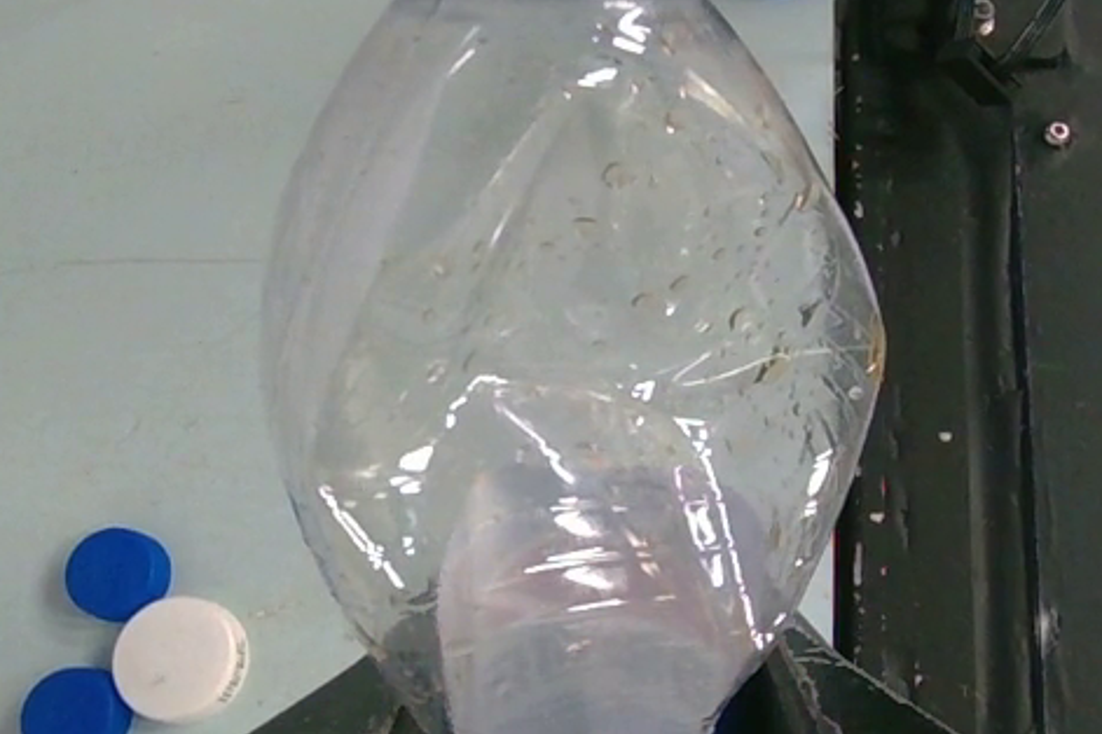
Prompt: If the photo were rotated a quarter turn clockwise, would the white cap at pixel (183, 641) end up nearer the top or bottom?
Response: Top.

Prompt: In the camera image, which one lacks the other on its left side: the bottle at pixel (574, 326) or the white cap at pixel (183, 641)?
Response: The white cap.

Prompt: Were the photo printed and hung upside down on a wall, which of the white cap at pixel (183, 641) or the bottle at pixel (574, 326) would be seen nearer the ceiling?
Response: The white cap.

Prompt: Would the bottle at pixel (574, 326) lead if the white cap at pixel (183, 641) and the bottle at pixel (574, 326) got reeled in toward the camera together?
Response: Yes.

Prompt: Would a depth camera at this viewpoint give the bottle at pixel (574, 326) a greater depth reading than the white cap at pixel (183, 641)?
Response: No.

